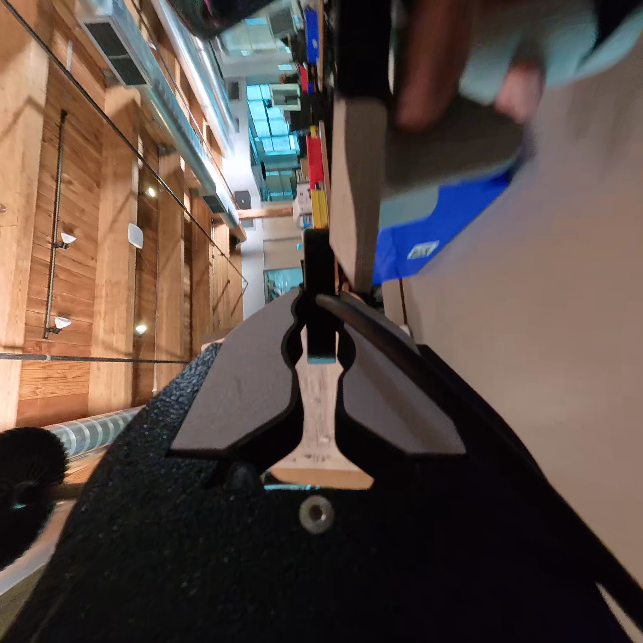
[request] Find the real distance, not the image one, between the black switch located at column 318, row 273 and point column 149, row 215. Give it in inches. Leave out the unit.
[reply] 212.1
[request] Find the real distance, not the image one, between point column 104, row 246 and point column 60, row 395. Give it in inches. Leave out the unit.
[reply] 67.9
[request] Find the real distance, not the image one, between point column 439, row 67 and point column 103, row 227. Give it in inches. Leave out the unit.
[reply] 173.0
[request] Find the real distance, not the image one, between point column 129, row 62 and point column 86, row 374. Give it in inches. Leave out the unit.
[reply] 131.8
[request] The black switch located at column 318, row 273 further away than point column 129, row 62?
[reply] no
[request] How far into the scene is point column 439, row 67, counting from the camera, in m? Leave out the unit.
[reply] 0.081
